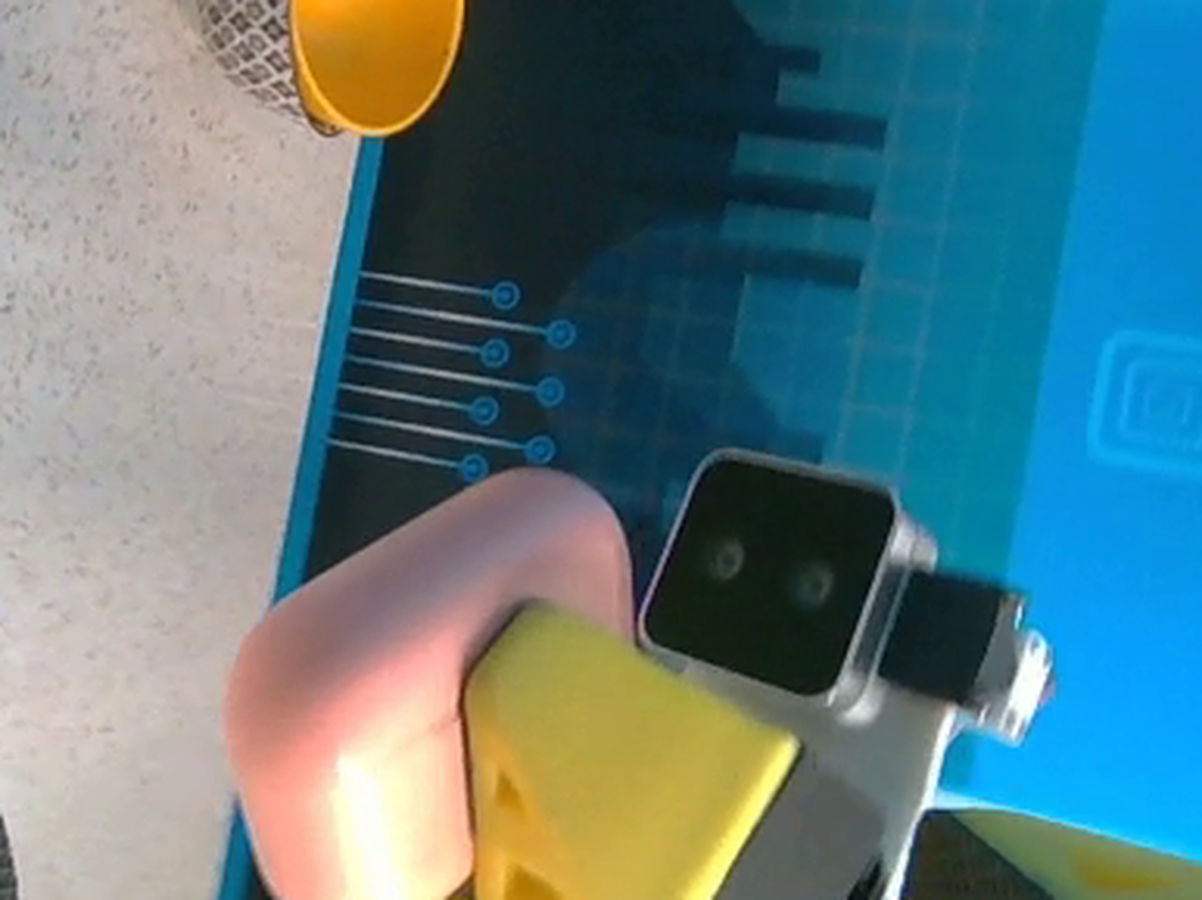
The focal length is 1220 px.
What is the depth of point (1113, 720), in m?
0.666
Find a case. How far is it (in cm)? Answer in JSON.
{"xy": [397, 720], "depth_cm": 12.9}
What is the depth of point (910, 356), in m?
0.708
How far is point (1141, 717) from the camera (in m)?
0.662
